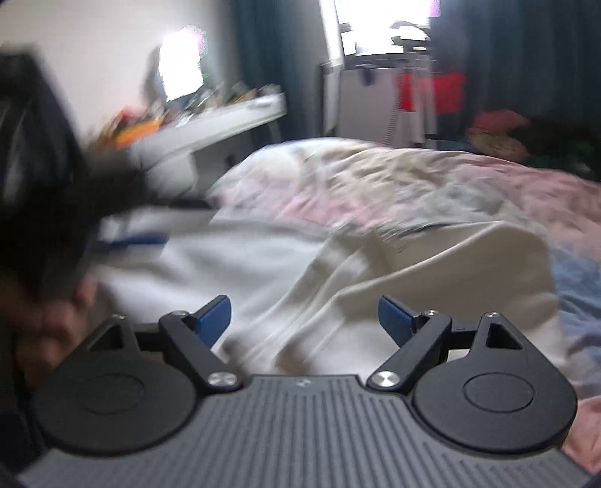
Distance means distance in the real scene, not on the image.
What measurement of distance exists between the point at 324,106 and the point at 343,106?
826 millimetres

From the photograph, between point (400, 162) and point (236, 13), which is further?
point (236, 13)

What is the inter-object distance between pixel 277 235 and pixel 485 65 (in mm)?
1531

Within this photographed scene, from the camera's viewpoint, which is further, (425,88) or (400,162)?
(425,88)

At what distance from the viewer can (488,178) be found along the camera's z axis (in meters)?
0.439

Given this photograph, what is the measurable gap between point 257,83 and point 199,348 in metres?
2.292

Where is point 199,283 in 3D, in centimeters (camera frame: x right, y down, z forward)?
(-11.4, 5.3, 28.3)

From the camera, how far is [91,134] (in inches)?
47.83

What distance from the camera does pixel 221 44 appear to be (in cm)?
179.9

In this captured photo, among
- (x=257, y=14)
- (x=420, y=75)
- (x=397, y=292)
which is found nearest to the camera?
(x=397, y=292)

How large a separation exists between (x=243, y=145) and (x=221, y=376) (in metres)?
2.265

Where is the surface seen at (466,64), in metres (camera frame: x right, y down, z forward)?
(0.869, -0.921, 1.124)

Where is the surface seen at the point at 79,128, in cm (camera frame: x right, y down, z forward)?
(-132.1, -61.7, 114.3)

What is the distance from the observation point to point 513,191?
40.2 cm

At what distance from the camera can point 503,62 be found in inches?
39.11

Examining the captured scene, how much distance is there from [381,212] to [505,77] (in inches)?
54.46

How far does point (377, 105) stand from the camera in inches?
65.23

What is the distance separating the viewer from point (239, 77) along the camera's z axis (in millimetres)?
2014

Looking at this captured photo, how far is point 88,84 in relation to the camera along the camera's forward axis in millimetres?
1104

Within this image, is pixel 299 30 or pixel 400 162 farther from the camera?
pixel 299 30

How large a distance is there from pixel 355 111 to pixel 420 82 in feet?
2.833

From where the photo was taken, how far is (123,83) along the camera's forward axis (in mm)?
1294

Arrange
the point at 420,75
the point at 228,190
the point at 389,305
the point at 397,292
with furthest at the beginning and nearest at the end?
the point at 420,75
the point at 228,190
the point at 397,292
the point at 389,305
